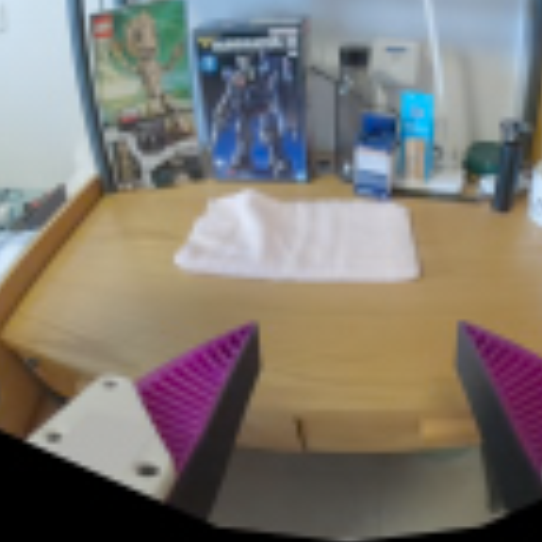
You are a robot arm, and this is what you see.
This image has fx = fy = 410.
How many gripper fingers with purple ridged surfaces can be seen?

Two

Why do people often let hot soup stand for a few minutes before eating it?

It gives the soup time to cool so it doesn't burn their mouth.

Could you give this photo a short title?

Gripper Facing a Tidy Desk

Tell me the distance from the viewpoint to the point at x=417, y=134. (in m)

0.646 metres

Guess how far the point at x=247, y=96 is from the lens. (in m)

0.676 metres

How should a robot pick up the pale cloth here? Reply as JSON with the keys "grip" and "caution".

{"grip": "pinch a raised fold or an edge gently", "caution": "lift slowly so it doesn't bunch up or drag"}

